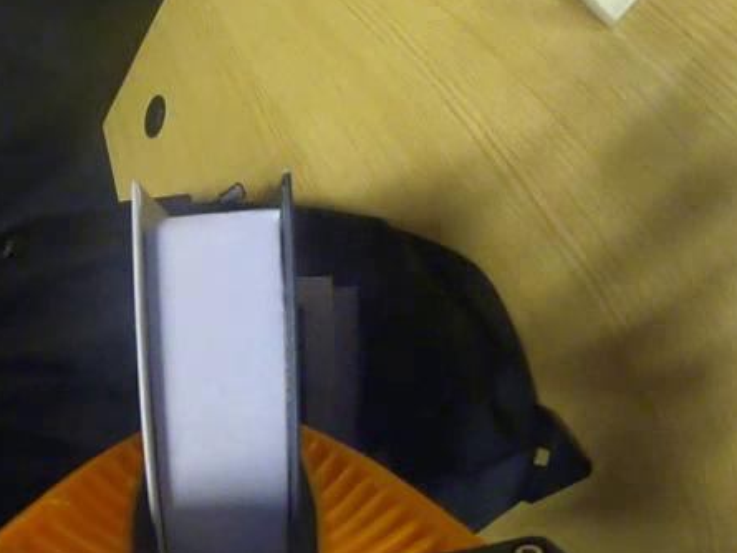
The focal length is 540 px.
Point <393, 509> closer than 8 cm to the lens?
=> no
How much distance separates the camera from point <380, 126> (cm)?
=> 34.5 cm
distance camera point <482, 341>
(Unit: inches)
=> 11.1 in
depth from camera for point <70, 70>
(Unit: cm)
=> 56.8 cm
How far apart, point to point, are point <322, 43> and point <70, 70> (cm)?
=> 41.4 cm
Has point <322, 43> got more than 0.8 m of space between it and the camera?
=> no
